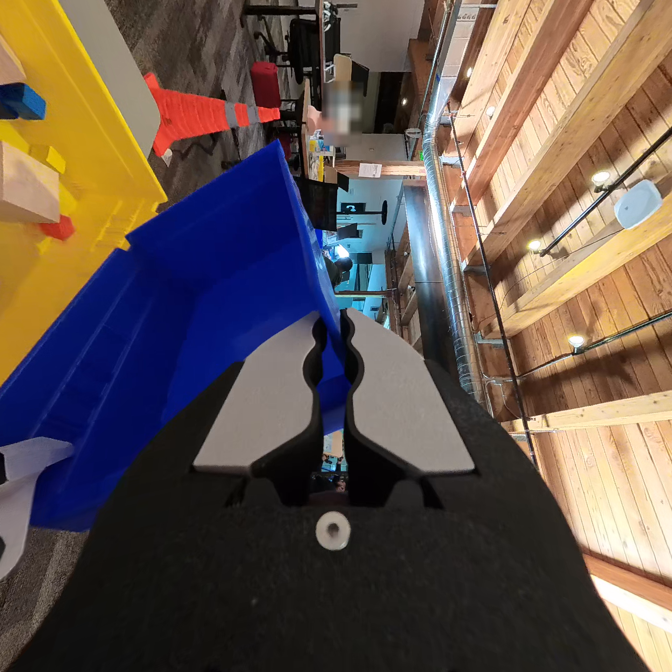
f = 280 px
Give me the range from the camera to the surface at (384, 345). I need it in centimetres.
=> 10.2 centimetres
Check which of the surface at (566, 324) and the surface at (300, 259) is farther from the camera.
=> the surface at (566, 324)
Range to the surface at (10, 453)? I need it in centimetres.
=> 13.9 centimetres
Quick one: depth of the surface at (252, 443)? I need it in centimetres.
=> 6.8 centimetres
Now find how far the surface at (215, 125) is from the surface at (10, 453). I need it in centimetres.
=> 191.2 centimetres
